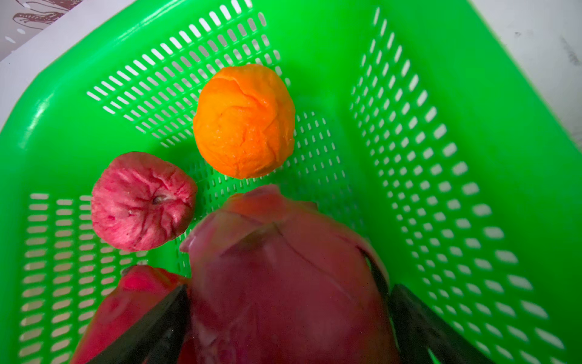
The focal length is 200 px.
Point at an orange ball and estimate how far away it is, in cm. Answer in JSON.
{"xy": [245, 114], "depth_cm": 12.1}
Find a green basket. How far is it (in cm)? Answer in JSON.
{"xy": [401, 147], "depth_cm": 11.8}
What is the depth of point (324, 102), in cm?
17.6
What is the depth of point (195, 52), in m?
0.136
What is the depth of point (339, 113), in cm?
17.1
